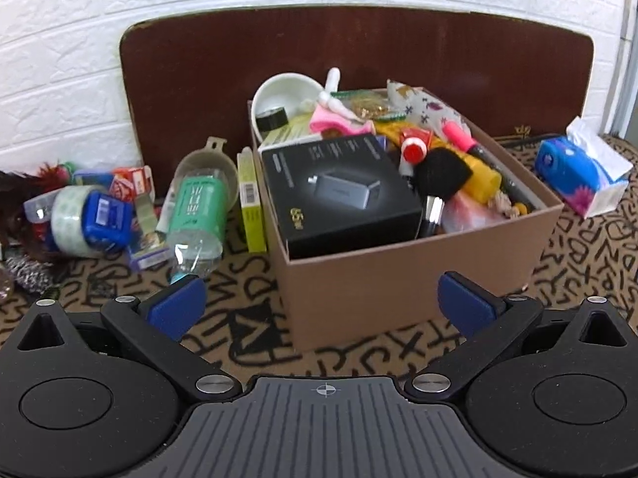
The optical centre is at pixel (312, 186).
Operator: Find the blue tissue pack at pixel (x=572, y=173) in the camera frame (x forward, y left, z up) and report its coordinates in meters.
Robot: (0.452, -0.367, 0.023)
